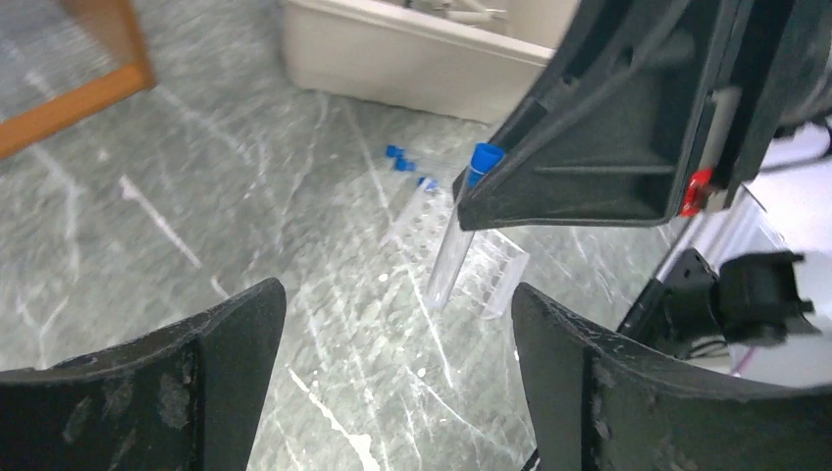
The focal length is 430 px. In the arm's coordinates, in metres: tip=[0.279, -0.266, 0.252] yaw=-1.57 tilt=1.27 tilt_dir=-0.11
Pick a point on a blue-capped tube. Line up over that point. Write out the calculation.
Blue-capped tube: pixel (487, 157)
Where the gripper would land: (309, 352)
Offset right in the picture ~ 0.032 m
Offset up in the picture ~ 0.053 m
Picture right, in the arm's axes = (cos(yaw), sin(yaw)) = (cos(-1.57), sin(-1.57)) = (0.001, -1.000)
Picture up, in the arm's axes = (-sin(yaw), cos(yaw)) = (1.000, 0.001)
Move = offset right * picture right + offset up * picture up = 0.032 * (0.001, -1.000) + 0.053 * (1.000, 0.001) = (0.053, -0.032) m
Target = tip + move = (0.279, -0.266) + (0.053, -0.032) = (0.332, -0.298) m
Distance to move = sqrt(0.053**2 + (-0.032)**2) = 0.062 m
Lined up already (within 0.02 m)? 0.062 >= 0.02, so no
